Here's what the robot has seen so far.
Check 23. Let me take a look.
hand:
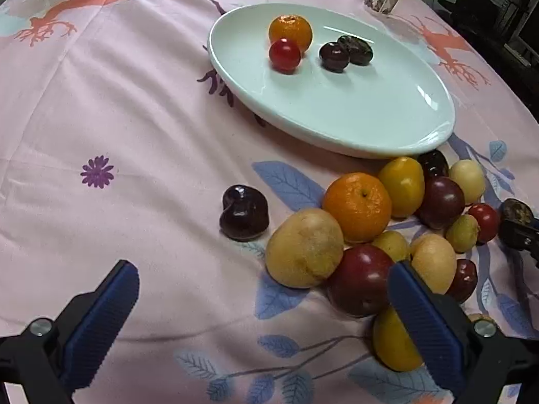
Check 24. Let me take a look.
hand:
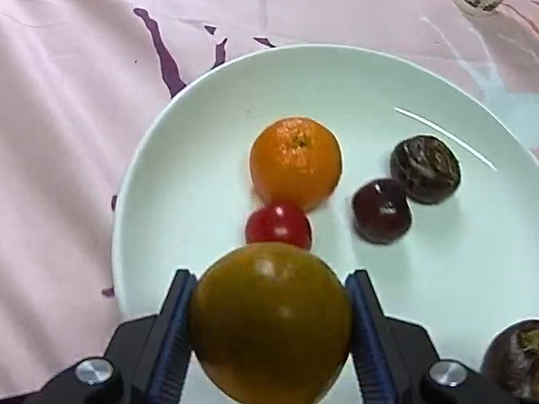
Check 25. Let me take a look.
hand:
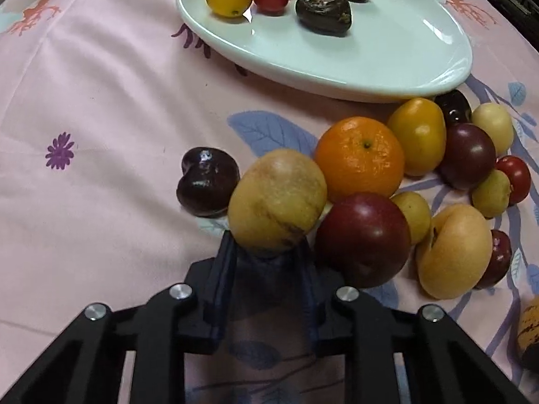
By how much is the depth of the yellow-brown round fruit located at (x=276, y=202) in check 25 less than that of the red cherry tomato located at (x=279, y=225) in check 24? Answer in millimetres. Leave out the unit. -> 120
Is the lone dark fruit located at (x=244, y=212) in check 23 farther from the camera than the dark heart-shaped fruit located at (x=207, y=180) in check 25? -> yes
